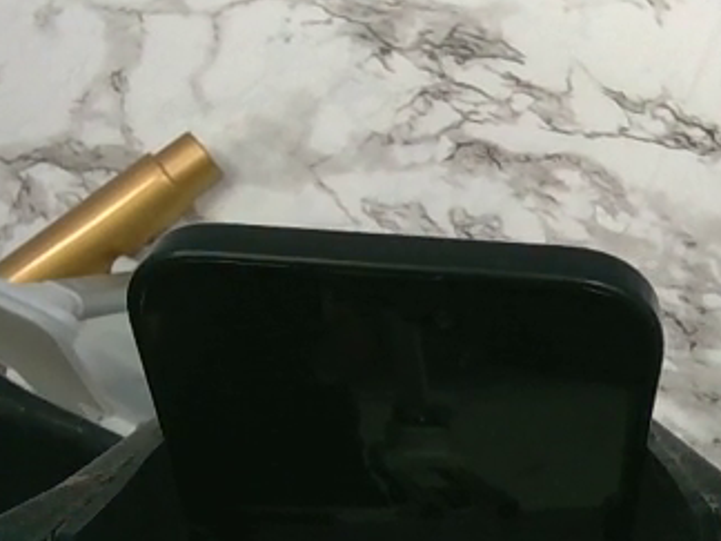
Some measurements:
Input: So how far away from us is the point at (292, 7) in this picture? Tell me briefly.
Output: Looks like 44.8 centimetres.
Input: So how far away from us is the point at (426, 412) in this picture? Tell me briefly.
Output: Looks like 12.1 centimetres.
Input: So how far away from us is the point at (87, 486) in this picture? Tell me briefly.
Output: Looks like 11.3 centimetres.
